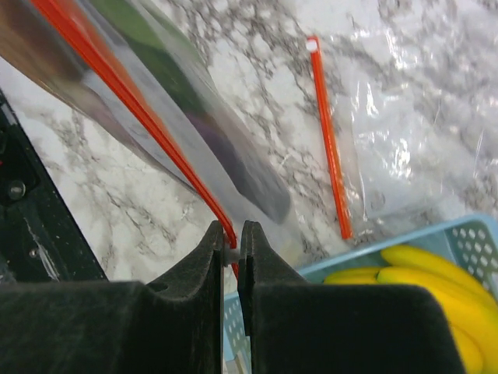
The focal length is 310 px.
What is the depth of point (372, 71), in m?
0.399
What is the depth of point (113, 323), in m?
0.031
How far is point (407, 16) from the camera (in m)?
0.397
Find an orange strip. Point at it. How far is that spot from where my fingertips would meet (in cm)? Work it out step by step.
Where the fingertips would meet: pixel (236, 226), depth ~ 14.9 cm
Orange strip: pixel (325, 116), depth ~ 39.3 cm
Forward = object depth - fingertip depth = 39.3 - 14.9 = 24.4 cm
Right of the fingertips ~ 10.4 cm
Down from the fingertips ~ -11.1 cm
Straight-line distance = sqrt(forward**2 + right**2 + down**2) = sqrt(24.4**2 + 10.4**2 + (-11.1)**2) = 28.8 cm
